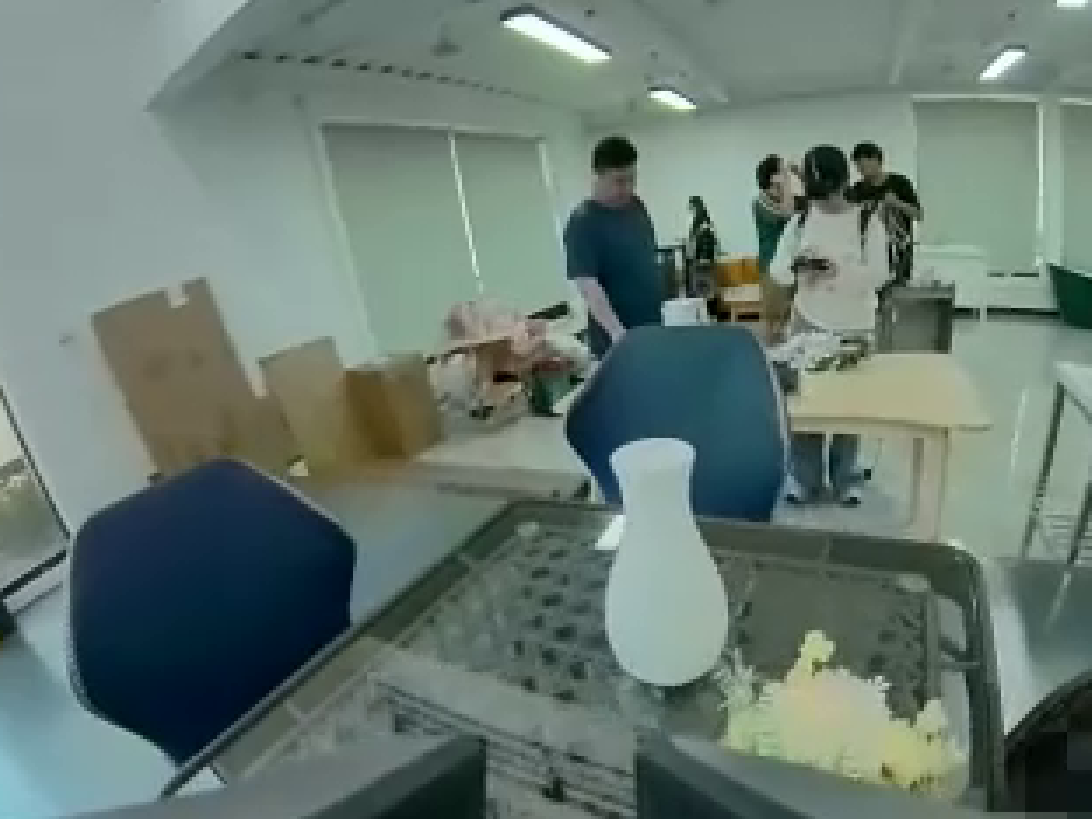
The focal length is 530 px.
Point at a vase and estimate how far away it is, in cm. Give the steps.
Location: (656, 568)
Endpoints: (614, 563), (715, 563)
Size in pixels = 715 − 614 = 101 px
Physical size ≈ 7.9 cm
Distance from the camera = focal length × physical size ÷ size in pixels = 530 × 7.9 ÷ 101 = 41.5 cm
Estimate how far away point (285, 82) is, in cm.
284.9
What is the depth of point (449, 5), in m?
2.550
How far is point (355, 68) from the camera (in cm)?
325.7
